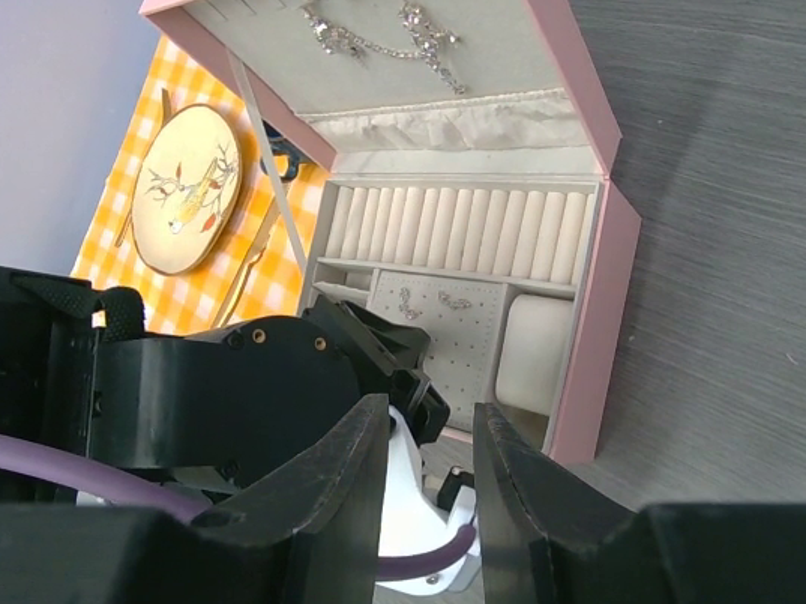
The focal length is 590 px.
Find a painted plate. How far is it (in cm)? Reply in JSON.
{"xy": [188, 181], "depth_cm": 68.4}
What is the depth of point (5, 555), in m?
0.033
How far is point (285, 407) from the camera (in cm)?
17.1
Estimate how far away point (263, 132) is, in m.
0.402
